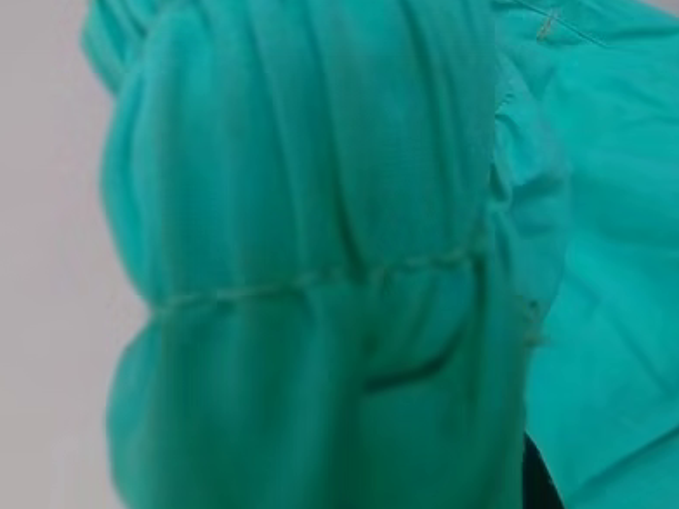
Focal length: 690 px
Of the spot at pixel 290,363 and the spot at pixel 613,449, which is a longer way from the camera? Looks like the spot at pixel 613,449.
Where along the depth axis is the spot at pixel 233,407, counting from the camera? 2.7 inches or so.
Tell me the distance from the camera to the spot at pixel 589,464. Looks like 6.5 inches.
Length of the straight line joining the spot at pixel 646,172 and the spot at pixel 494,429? About 5.6 inches apart.
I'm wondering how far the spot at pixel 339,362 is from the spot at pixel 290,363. I'd say 0.2 inches.
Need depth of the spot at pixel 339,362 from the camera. The spot at pixel 339,362 sits about 2.8 inches away.
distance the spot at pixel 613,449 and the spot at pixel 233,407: About 5.0 inches apart.
